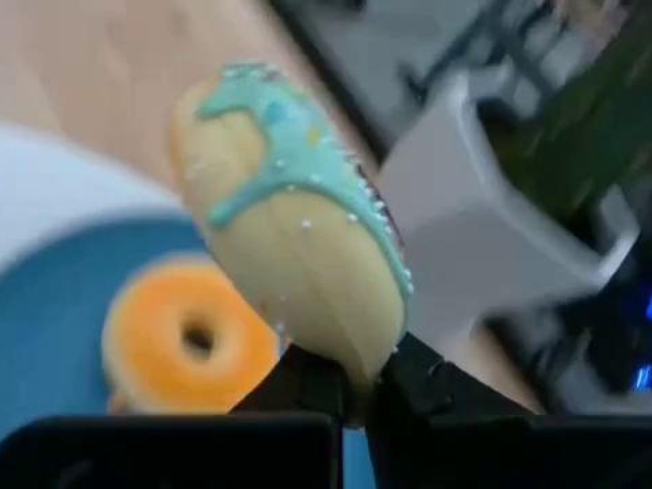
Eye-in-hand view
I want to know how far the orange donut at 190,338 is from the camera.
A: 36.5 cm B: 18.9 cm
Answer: B
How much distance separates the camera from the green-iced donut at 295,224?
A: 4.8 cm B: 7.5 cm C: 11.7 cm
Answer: B
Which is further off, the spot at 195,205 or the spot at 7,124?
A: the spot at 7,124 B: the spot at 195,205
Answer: A
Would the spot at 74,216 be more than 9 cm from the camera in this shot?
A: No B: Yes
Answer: B
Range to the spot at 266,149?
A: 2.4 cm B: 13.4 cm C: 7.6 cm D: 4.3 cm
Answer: C
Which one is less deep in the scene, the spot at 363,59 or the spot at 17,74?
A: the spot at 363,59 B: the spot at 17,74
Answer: B
